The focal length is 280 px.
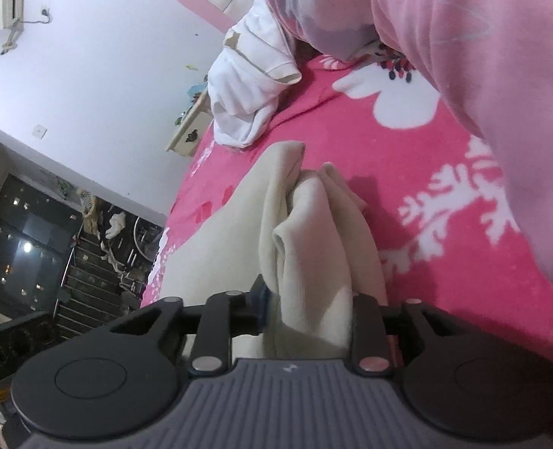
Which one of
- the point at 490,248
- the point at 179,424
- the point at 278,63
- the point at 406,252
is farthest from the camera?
the point at 278,63

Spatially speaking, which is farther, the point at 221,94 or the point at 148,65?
the point at 148,65

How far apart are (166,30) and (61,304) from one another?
3067 millimetres

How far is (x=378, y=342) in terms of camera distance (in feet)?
0.216

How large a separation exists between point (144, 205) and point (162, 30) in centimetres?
108.8

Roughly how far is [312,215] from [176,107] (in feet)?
6.321

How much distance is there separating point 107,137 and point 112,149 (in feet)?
0.289

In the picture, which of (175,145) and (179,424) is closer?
(179,424)

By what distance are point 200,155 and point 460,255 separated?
33.53 inches

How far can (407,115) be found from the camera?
215mm

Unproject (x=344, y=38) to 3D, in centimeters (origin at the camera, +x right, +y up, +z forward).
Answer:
(7.2, 20.1, 25.3)

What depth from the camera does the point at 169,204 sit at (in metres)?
1.785

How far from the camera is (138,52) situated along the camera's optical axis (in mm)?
1387

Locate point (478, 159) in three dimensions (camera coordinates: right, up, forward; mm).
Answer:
(128, 40, 144)

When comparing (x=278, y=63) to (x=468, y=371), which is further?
(x=278, y=63)

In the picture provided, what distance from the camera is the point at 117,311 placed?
2915mm

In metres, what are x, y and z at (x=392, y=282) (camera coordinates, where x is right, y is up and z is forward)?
(0.076, -0.039, 0.173)

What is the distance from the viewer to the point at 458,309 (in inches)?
5.04

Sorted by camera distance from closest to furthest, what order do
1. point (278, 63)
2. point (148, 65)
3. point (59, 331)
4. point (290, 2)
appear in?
point (290, 2)
point (278, 63)
point (148, 65)
point (59, 331)

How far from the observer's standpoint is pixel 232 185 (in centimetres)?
52.6

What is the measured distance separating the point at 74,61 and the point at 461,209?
2.112 m

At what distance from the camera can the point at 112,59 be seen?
138.4 centimetres

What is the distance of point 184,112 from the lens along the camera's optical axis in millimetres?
1615
